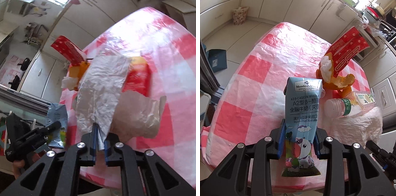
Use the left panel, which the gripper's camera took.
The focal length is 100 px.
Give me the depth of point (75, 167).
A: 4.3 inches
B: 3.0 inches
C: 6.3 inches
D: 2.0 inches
D
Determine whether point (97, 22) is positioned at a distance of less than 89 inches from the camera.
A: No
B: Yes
B
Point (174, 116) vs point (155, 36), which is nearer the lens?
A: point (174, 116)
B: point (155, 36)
A
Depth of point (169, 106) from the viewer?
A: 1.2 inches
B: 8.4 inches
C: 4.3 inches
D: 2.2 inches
C
